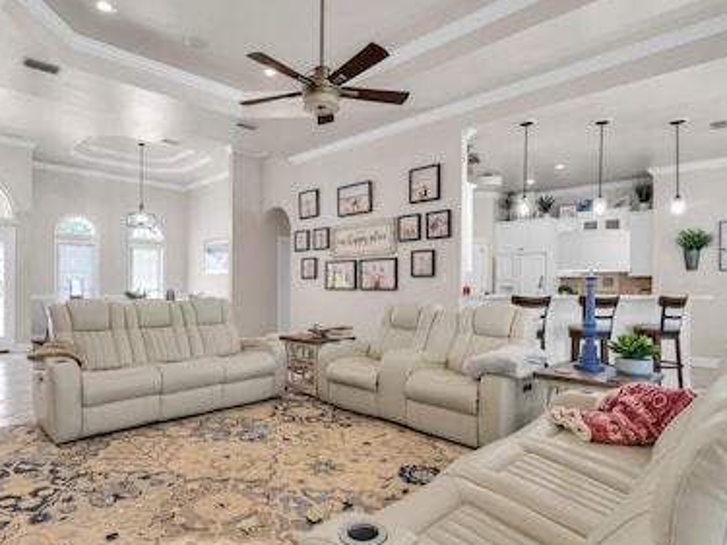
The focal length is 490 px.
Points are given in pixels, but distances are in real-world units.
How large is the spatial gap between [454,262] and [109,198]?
6.71 m

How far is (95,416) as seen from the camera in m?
3.22

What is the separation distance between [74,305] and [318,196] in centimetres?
345

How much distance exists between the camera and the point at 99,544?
1960 mm

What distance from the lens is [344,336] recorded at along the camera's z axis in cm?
505

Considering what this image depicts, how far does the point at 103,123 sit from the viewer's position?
557cm

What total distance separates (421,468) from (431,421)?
60cm

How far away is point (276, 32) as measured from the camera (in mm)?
3814

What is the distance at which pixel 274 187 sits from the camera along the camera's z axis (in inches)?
275

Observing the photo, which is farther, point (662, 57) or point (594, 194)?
point (594, 194)

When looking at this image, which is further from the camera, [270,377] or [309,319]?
[309,319]

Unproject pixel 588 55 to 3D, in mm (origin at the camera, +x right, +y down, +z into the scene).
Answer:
(1747, -1707, 4090)

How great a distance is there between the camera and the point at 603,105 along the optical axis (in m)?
4.60

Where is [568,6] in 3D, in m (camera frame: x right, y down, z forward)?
(1.29, -1.69, 3.30)

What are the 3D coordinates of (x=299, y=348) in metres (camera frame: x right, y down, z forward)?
(-0.66, 0.76, 4.81)

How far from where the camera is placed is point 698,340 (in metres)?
6.94

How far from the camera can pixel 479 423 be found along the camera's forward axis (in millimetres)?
3291

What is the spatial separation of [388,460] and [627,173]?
20.8ft

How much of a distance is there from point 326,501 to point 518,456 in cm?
105

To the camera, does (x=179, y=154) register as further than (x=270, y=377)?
Yes

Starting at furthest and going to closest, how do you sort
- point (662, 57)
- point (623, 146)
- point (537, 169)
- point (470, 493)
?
point (537, 169) → point (623, 146) → point (662, 57) → point (470, 493)

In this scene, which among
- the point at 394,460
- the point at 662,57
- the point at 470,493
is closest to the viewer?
the point at 470,493

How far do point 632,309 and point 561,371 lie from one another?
9.35ft
